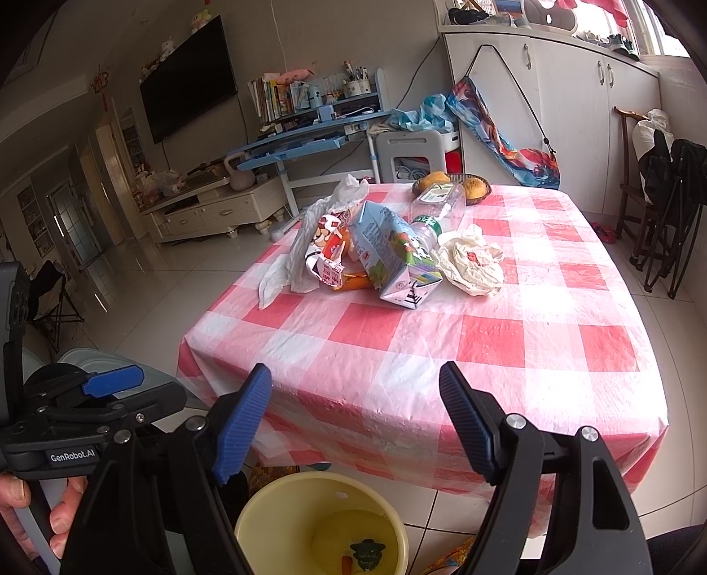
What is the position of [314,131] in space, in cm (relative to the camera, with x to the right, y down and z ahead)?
(-17.5, -70.9, 110.4)

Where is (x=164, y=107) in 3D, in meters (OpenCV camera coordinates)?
(-1.619, -1.570, 1.567)

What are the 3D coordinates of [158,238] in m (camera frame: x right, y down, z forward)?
(-1.880, -0.493, 2.157)

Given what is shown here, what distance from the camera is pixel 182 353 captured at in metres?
0.292

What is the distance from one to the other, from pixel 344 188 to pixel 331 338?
0.152 m

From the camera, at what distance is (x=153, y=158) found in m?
2.056

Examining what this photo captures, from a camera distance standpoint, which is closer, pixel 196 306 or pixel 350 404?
pixel 350 404

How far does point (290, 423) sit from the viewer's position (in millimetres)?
287

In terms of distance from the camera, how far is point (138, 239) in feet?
9.505

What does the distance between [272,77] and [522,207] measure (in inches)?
62.00

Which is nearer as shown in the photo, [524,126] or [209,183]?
[524,126]

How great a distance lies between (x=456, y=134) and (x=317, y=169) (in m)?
0.884

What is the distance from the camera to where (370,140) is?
123.0 centimetres

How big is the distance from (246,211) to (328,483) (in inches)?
63.10

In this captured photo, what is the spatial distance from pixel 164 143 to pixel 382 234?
2.763 metres

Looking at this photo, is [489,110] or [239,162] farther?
[239,162]

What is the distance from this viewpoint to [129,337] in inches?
44.74

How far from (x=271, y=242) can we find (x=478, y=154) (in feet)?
3.946

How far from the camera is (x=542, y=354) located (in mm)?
174

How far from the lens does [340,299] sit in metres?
0.285

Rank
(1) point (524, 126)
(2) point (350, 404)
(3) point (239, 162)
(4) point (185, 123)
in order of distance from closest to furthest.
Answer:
(2) point (350, 404)
(1) point (524, 126)
(3) point (239, 162)
(4) point (185, 123)

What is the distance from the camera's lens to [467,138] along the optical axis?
104.7 cm

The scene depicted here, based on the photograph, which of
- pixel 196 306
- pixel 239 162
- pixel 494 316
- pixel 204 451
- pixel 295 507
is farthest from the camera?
pixel 239 162
